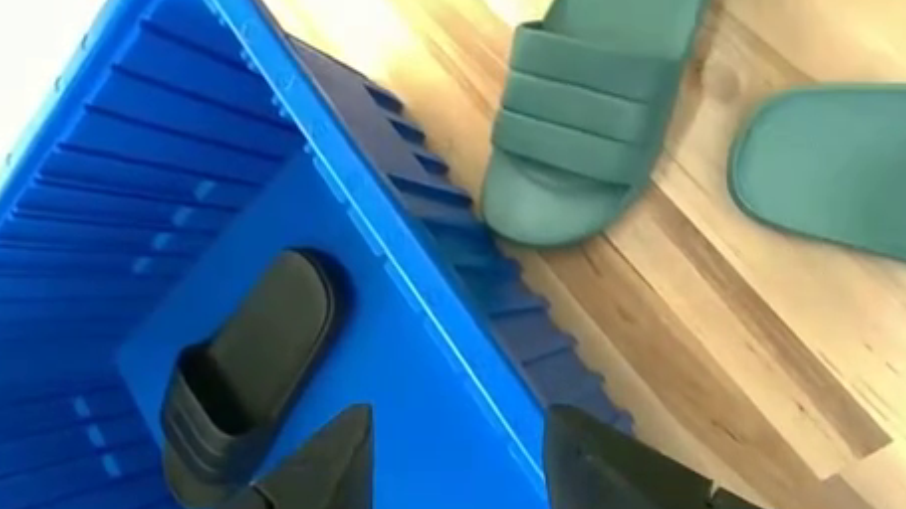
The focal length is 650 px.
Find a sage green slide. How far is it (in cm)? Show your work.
Position in the image: (596, 58)
Opposite edges: (512, 68), (667, 119)
Size in pixels = sqrt((667 - 512)^2 + (119 - 68)^2) = 163 px
Actual size: about 9.6 cm
Depth = focal length * actual size / size in pixels = 650 * 9.6 / 163 = 38.3 cm
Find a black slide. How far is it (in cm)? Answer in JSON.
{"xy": [241, 372], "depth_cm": 54.0}
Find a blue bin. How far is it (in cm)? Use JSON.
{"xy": [216, 152], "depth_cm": 47.0}
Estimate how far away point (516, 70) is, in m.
0.386
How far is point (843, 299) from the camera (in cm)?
36.1
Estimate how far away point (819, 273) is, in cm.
36.5
